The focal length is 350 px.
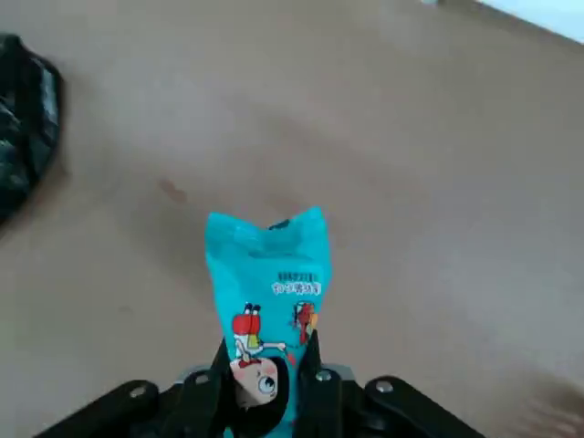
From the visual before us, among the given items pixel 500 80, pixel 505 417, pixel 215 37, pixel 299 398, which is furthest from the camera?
pixel 215 37

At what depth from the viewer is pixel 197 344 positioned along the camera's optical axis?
0.54 m

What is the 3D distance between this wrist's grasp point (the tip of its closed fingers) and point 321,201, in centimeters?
38.0

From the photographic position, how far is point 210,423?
0.287 feet

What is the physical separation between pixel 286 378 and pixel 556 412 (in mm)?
493

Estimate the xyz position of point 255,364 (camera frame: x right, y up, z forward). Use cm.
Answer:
(-1.3, -5.1, 12.5)

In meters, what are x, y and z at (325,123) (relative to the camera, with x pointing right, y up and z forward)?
(0.048, 0.147, 0.535)

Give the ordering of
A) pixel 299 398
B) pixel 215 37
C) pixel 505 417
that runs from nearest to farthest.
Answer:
pixel 299 398 → pixel 505 417 → pixel 215 37

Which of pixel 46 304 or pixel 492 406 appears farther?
pixel 46 304

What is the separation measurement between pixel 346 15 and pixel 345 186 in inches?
10.66

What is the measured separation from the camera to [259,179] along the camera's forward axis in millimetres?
545

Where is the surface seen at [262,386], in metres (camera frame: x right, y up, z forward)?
(-0.011, -0.058, 0.123)

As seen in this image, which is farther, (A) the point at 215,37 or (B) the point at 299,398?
(A) the point at 215,37

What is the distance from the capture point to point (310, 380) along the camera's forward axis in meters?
0.11

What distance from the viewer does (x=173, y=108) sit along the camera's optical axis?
1.927 feet

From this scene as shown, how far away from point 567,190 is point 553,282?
12.3 centimetres

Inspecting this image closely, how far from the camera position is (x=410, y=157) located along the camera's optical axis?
1.663 ft

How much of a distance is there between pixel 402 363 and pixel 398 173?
0.866ft

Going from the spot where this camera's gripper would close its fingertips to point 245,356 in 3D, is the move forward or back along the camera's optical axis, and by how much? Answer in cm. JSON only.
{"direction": "back", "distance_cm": 3.1}

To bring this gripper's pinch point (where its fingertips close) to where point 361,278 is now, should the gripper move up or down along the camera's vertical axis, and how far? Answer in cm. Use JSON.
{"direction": "down", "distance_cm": 2.8}

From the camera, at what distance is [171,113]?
1.927 ft

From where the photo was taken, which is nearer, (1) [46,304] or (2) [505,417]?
(2) [505,417]

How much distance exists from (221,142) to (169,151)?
9.2 cm

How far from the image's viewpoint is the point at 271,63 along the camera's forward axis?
0.56m

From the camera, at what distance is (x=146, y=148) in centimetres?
58.9

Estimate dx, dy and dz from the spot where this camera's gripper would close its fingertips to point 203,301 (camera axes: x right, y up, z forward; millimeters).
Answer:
(-130, -70, 386)

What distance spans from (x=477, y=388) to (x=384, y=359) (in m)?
0.12
